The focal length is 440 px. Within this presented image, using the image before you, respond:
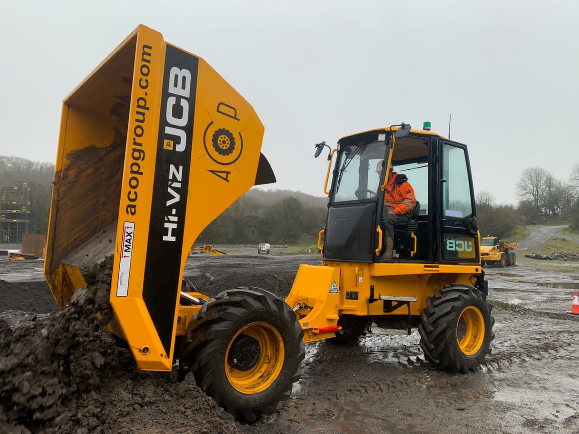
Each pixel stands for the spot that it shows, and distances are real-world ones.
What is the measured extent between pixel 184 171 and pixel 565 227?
218ft

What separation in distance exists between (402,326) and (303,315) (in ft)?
4.40

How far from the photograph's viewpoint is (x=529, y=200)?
68.6 metres

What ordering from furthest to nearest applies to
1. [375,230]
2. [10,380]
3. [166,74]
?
1. [375,230]
2. [166,74]
3. [10,380]

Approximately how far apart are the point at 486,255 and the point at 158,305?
28.6 metres

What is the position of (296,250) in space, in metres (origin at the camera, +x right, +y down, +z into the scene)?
(0.61, 3.05, 39.83)

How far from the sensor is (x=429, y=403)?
4104 millimetres

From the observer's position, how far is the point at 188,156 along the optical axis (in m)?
3.17

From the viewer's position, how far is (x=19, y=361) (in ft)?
8.49

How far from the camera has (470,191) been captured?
5796 mm

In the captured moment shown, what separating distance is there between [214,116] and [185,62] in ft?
1.39

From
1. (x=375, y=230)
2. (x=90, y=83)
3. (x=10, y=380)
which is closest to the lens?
(x=10, y=380)

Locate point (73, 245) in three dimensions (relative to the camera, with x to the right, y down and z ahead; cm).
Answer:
(-196, 26, 403)

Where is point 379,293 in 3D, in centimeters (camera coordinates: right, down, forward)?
(103, 88, 501)

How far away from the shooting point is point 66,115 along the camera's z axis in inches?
152

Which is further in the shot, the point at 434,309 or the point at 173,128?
the point at 434,309

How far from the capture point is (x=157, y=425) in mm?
2638

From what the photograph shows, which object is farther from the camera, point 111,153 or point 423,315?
point 423,315

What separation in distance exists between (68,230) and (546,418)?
4544 millimetres

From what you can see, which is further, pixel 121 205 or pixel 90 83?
pixel 90 83

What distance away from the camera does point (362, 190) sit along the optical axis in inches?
207

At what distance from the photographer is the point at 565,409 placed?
397 cm

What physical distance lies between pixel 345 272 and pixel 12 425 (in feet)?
11.3
